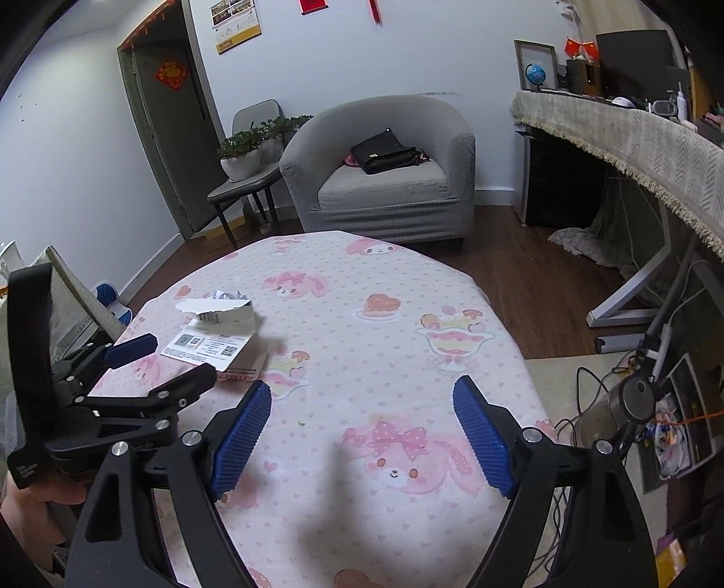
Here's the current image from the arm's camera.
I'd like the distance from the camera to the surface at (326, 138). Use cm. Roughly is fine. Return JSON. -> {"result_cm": 107}
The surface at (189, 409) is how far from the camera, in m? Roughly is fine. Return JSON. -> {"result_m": 0.19}
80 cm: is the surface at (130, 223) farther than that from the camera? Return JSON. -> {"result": true}
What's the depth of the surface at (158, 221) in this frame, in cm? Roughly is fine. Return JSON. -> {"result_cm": 179}
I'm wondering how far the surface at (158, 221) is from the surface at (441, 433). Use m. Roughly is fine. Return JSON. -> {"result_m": 2.52}
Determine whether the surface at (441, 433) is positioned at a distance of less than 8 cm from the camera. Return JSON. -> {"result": false}
